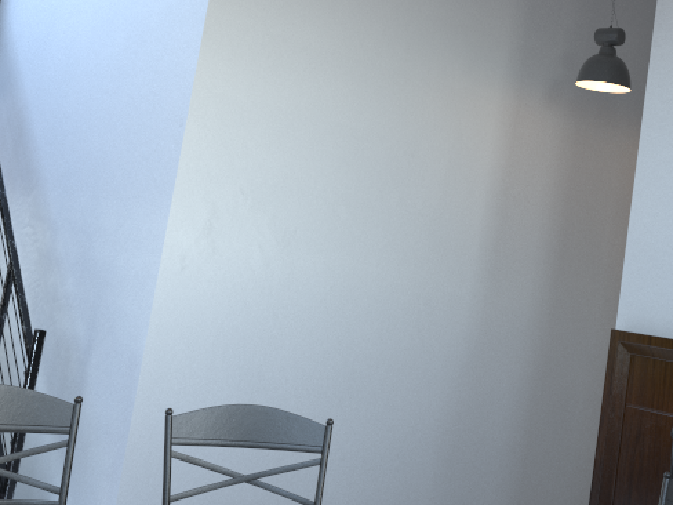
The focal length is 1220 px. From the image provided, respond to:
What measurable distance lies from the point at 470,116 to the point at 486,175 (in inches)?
13.7

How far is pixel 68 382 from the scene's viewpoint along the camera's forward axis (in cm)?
616

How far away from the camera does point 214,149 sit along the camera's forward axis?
5730 mm

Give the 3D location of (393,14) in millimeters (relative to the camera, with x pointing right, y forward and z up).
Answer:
(291, 6269, 1231)

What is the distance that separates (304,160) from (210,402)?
1.21 meters

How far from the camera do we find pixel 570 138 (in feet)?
23.3

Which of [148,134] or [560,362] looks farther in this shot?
[560,362]

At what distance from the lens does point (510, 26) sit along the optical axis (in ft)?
22.2

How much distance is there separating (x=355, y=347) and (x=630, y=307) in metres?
1.50

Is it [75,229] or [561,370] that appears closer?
[75,229]

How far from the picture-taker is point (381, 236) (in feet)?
20.8

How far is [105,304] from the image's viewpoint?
5985 mm

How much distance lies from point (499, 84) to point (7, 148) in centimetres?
286

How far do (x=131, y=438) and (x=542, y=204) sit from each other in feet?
8.91

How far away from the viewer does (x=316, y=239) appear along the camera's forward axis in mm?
6108

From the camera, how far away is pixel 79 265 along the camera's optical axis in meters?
6.27

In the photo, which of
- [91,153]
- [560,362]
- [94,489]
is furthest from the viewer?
[560,362]

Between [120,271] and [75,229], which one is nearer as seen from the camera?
[120,271]

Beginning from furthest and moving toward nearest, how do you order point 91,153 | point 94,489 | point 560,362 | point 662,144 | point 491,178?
point 560,362, point 491,178, point 91,153, point 94,489, point 662,144

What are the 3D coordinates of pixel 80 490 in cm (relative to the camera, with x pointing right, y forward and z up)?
(-115, 589, -106)

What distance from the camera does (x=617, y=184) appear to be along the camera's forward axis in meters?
7.39

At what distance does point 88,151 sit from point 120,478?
1711 millimetres

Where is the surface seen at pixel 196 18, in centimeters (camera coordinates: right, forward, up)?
(-65, 570, 109)
